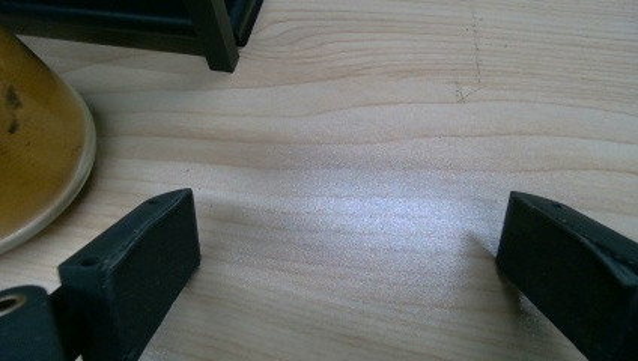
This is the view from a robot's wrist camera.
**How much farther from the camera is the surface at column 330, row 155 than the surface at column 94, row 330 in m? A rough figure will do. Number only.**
0.09

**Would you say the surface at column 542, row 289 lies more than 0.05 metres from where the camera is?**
Yes.

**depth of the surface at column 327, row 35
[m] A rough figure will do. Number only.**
0.19

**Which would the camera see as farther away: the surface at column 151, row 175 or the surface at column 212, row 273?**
surface at column 151, row 175

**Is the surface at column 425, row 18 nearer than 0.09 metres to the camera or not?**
No.

